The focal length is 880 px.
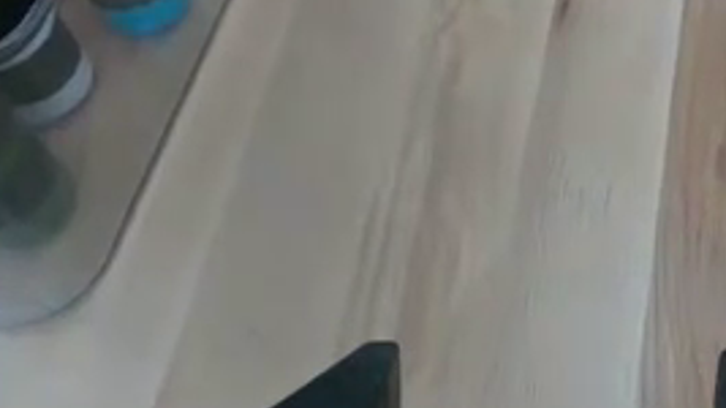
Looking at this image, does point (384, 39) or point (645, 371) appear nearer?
point (645, 371)

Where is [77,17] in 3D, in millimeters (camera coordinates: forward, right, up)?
(313, -93, 62)

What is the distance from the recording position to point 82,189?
11.81 inches

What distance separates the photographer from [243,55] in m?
0.318

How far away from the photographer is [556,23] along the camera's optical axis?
0.990 feet

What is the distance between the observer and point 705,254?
251 mm

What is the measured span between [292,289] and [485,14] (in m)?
0.119

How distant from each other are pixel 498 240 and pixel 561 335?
0.036 metres

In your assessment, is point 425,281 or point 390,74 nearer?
point 425,281

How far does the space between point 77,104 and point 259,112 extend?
0.061 meters

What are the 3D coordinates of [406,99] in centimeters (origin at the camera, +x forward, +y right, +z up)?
(29.7, 1.6, 3.5)

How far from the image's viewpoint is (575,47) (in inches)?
11.63

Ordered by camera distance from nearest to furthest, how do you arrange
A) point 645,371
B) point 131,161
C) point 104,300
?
point 645,371 → point 104,300 → point 131,161

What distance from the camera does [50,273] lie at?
0.287m

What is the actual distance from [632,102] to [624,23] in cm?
3.3

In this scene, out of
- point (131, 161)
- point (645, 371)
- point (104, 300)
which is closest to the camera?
point (645, 371)

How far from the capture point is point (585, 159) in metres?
0.274

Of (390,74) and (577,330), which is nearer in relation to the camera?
(577,330)

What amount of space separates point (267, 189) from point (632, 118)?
0.119 meters

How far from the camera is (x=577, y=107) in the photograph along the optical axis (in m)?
0.284

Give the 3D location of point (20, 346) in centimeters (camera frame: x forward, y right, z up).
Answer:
(27.7, -10.1, -4.3)

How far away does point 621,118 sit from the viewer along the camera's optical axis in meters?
0.279
